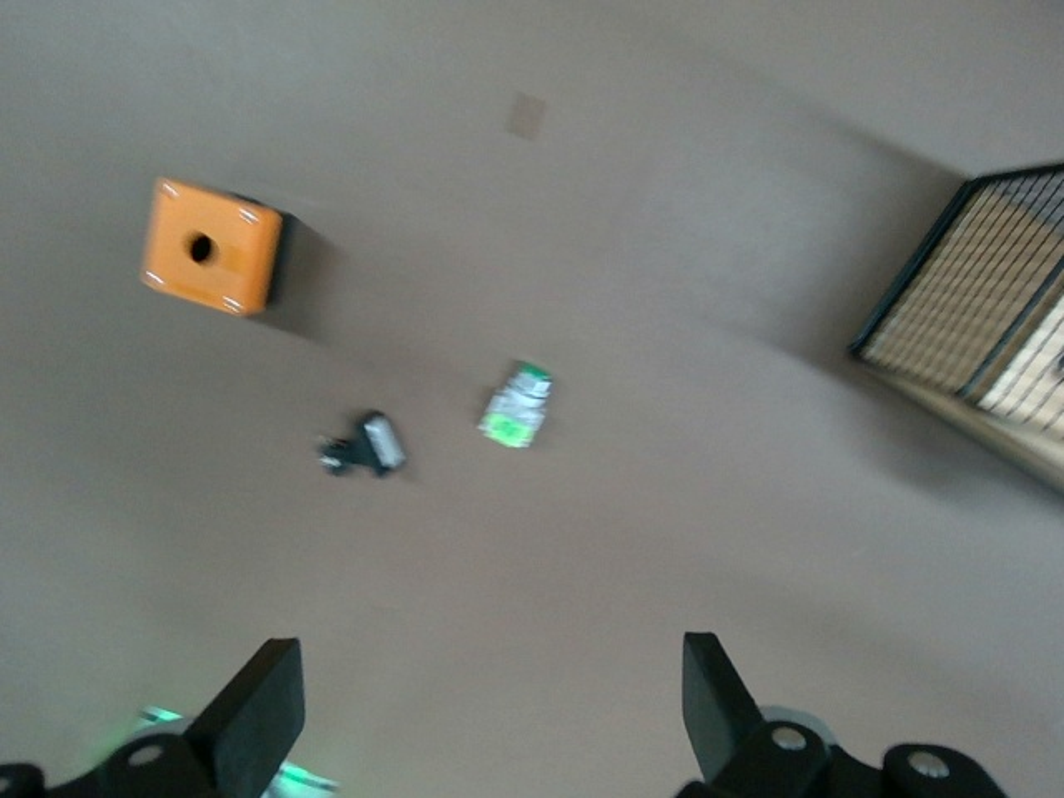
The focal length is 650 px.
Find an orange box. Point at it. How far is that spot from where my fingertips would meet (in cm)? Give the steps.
Where the fingertips would meet: pixel (496, 649), depth ≈ 16.4 cm
Orange box: pixel (211, 241), depth ≈ 46.0 cm
Forward = object depth − fingertip depth = 46.0 − 16.4 = 29.6 cm
Right of the fingertips ≈ -22.4 cm
Down from the fingertips ≈ -18.0 cm
Total distance = √(forward² + right² + down²) = √(29.6² + (-22.4)² + (-18.0)²) = 41.3 cm
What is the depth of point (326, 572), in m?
0.584
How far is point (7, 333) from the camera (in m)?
0.537
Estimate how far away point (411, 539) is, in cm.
57.2
